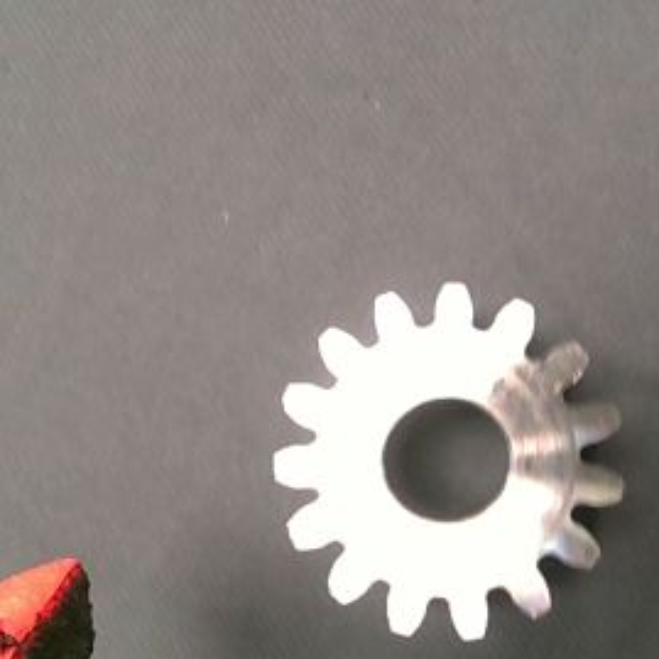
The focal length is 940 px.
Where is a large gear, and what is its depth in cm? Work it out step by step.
Position in the image: (449, 358)
Edge pixels: (448, 285), (448, 601)
Span in the image = 601 - 285 = 316 px
Actual span ≈ 4.0 cm
Depth = focal length · actual span / span in the image = 940 · 4.0 / 316 = 11.9 cm
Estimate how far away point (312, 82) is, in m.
0.146
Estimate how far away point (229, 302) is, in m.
0.144
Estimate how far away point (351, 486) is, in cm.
12.1
